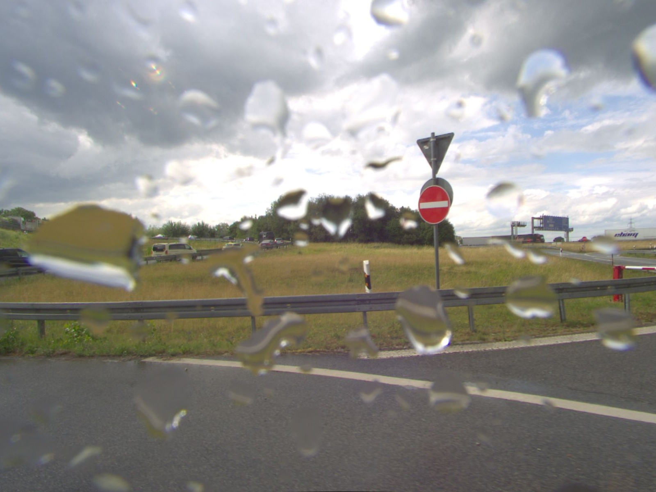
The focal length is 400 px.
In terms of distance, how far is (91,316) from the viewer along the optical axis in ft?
23.6

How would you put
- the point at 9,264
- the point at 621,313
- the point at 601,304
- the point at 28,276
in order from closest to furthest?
the point at 621,313, the point at 601,304, the point at 28,276, the point at 9,264

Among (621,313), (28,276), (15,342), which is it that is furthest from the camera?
(28,276)

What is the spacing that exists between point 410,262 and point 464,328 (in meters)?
30.1

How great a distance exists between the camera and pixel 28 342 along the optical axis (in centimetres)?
720

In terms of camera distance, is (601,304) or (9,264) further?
(9,264)

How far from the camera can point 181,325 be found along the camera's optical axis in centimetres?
1008

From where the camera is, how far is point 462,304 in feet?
23.4

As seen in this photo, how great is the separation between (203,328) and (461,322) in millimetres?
5794

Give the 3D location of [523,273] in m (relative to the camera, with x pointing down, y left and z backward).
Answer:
(1.68, -12.36, -25.00)

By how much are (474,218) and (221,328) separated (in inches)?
236

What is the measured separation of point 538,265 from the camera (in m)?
28.0

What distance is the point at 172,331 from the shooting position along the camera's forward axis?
9231mm

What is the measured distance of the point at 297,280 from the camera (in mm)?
27228

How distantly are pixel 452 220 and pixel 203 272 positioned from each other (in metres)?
25.6

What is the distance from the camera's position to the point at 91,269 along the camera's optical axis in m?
29.5

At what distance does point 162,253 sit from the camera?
40319 mm

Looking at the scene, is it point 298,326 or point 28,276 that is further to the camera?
point 28,276

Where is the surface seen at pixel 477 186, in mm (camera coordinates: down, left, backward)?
(-1131, -2951, -7839)

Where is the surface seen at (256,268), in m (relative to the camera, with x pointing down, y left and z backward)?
(1.74, 5.65, -32.34)

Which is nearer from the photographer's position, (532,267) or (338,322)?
(338,322)

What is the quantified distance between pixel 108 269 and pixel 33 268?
19.9ft

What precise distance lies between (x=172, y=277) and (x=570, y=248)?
77430 mm
